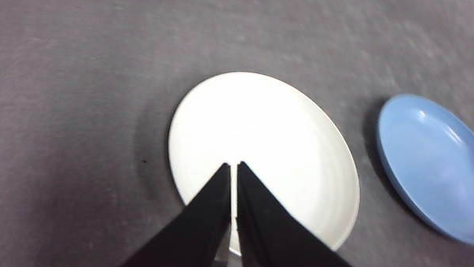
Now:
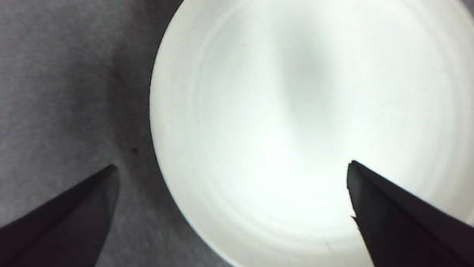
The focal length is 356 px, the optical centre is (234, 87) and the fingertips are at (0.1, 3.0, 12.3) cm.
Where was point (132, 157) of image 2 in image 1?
[142, 164]
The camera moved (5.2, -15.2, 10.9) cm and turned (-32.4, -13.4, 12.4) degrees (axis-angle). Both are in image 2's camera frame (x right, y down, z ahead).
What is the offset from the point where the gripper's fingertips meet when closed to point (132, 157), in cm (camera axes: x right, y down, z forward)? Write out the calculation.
Same point in image 1: (142, 164)
Lens distortion: small
With the camera's turn undone = (142, 164) rotated by (32.4, 13.4, -12.4) degrees = (223, -33)
Parallax in y = -33 - 157 = -190 px
Pixels from centre = -33 - 87 = -120 px
Depth = (focal length * move down - pixels from centre * move ahead) / parallax = (356 * (-15.2) - (-120) * 10.9) / (-190) = (-5411.2 - (-1308)) / (-190) = -4103.2 / (-190) = 21.6 cm
Right of the camera = (x - centre x) * depth / focal length = (132 - 234) * 21.6 / 356 = -6.2 cm
Down from the camera = (y - centre y) * depth / focal length = (157 - 87) * 21.6 / 356 = 4.2 cm
Offset = (right, down, depth) - fingertips = (-6.2, 4.2, 21.6) - (0.1, 3.0, 12.3) = (-6.3, 1.2, 9.3) cm
Is that point where the fingertips would close? no
